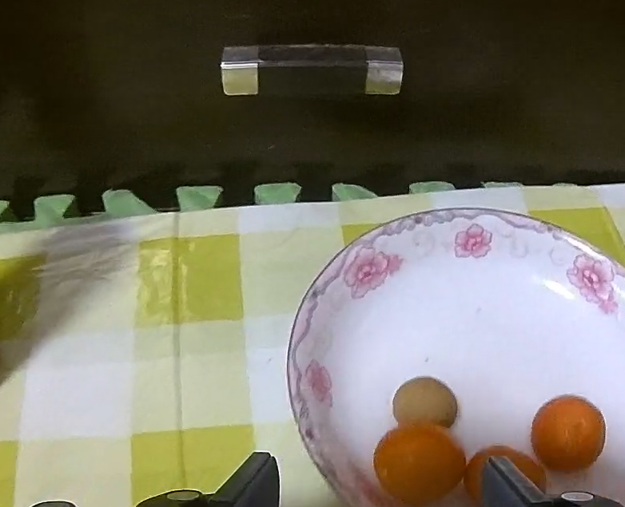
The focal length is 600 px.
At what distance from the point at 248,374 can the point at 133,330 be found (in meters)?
0.065

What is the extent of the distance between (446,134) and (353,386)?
0.165 meters

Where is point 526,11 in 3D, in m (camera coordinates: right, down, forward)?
(0.108, -0.132, 0.285)

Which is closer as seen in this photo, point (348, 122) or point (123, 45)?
point (123, 45)

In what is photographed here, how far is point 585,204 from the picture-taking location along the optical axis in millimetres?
349

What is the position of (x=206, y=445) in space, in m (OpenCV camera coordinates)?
(-0.047, 0.082, 0.248)

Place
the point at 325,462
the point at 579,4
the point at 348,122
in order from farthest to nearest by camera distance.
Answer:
the point at 348,122
the point at 579,4
the point at 325,462

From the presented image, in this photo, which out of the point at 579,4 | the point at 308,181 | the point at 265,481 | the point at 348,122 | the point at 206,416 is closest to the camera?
the point at 265,481

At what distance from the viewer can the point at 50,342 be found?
28.2 cm

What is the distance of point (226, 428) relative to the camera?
255mm

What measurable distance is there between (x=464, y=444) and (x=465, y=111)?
18.9 centimetres

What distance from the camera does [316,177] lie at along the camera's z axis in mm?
359

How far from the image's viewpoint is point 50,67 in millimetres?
294

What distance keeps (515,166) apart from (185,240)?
8.07 inches

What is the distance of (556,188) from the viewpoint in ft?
1.173

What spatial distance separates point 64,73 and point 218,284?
146 mm

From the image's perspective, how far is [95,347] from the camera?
0.281 metres

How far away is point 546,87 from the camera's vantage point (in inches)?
12.53

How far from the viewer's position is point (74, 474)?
0.770 ft

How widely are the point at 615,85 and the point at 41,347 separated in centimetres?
35.1

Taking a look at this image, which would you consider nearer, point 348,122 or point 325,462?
point 325,462

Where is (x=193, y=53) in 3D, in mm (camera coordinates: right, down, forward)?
(-64, -106, 298)

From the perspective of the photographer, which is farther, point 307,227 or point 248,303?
point 307,227
